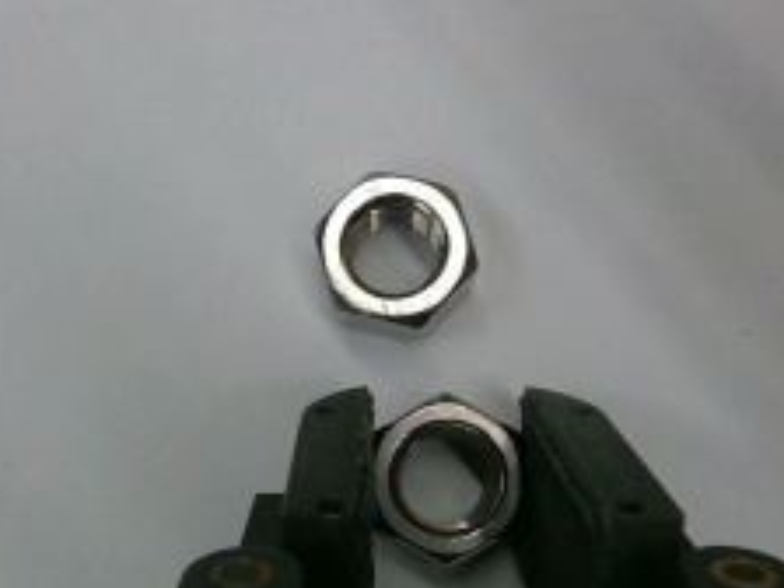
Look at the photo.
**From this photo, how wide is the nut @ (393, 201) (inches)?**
Somewhere near 0.9 inches.

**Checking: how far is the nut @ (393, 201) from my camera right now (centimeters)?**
Maybe 11.0 centimeters.

